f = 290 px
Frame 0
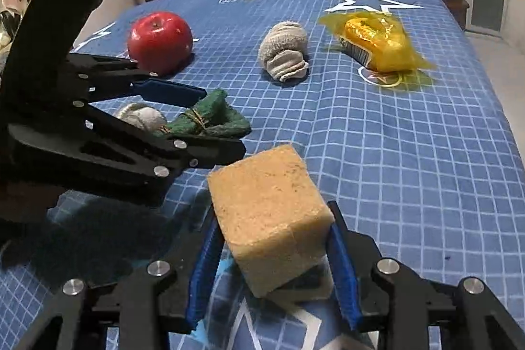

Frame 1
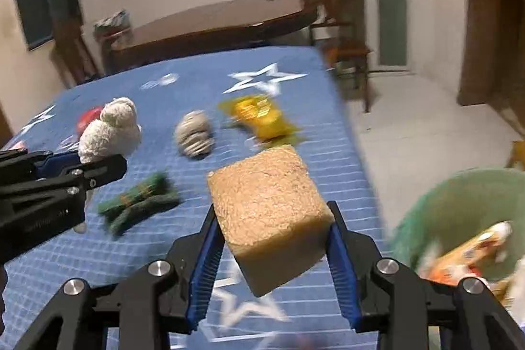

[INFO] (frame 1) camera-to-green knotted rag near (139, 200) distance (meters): 0.279
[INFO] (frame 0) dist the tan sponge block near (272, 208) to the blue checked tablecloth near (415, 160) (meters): 0.116
